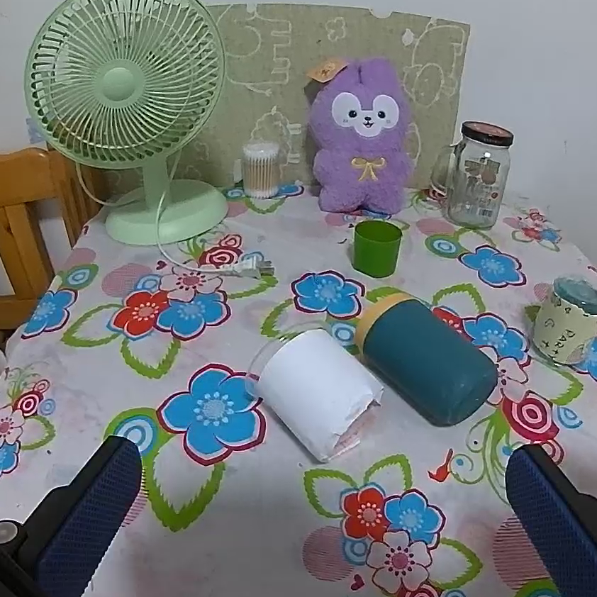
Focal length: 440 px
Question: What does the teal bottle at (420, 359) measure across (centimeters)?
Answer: roughly 6.7 cm

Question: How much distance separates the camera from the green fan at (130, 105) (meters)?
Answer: roughly 0.369 m

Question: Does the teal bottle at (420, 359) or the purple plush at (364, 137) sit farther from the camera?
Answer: the purple plush

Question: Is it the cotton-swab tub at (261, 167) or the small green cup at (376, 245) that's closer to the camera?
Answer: the small green cup

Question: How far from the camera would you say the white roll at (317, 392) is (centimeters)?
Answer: roughly 27.4 cm

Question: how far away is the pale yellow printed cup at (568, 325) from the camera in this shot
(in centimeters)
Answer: roughly 35.4 cm

